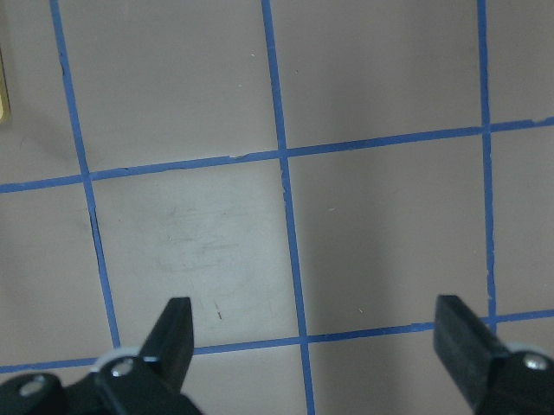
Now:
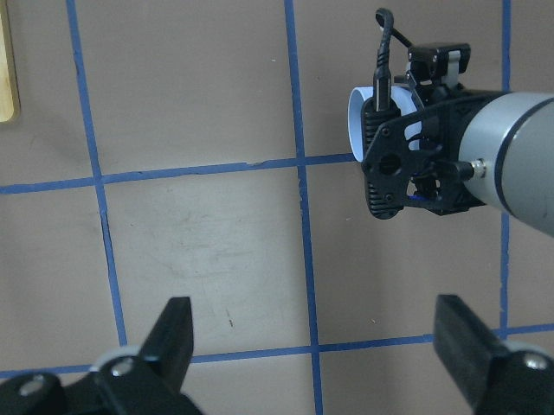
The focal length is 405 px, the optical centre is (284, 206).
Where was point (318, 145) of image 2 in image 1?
[298, 137]
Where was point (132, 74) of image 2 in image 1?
[116, 73]
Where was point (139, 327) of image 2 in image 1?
[130, 321]
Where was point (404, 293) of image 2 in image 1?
[391, 282]
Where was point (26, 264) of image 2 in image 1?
[19, 261]
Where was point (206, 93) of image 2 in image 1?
[188, 89]
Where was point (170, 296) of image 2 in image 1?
[159, 289]
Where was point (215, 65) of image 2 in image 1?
[195, 61]
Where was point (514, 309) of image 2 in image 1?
[502, 295]
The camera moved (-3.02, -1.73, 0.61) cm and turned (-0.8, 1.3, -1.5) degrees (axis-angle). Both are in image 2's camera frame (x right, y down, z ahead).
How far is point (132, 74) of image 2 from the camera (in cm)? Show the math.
Match in image 1: (116, 73)
Lens distortion: small
Without the rotation = (116, 73) rotated by (0.8, -1.3, 1.5) degrees = (108, 61)
Shift in x = 108 - 132 = -24 px
Pixels from centre = 108 - 284 = -176 px
Depth = (focal length * move right - pixels from centre * move ahead) / shift = (405 * (-3.02) - (-176) * 0.61) / (-24) = (-1223.1 - (-107.36)) / (-24) = -1115.74 / (-24) = 46.5 cm
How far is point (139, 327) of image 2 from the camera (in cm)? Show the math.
Match in image 1: (130, 321)
Lens distortion: small
Without the rotation = (130, 321) rotated by (0.8, -1.3, 1.5) degrees = (117, 312)
Shift in x = 117 - 139 = -22 px
Pixels from centre = 117 - 284 = -167 px
Depth = (focal length * move right - pixels from centre * move ahead) / shift = (405 * (-3.02) - (-167) * 0.61) / (-22) = (-1223.1 - (-101.87)) / (-22) = -1121.23 / (-22) = 51.0 cm
